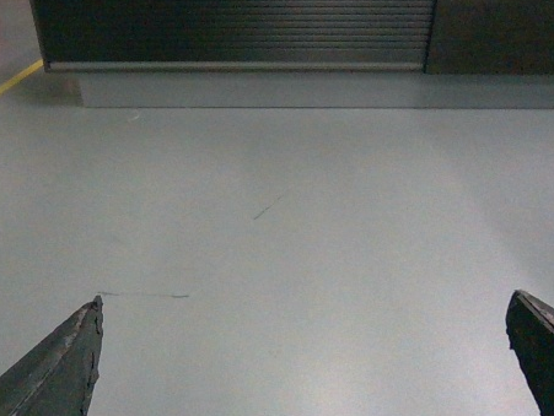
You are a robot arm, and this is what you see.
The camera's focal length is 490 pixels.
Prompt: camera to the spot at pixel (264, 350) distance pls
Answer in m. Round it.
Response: 0.86 m

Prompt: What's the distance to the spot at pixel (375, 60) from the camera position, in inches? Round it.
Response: 66 in

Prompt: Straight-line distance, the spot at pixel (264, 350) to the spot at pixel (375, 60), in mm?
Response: 1157 mm

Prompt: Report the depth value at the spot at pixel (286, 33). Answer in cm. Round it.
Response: 163 cm

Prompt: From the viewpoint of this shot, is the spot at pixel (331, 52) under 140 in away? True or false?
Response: True

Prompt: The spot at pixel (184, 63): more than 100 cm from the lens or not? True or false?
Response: True

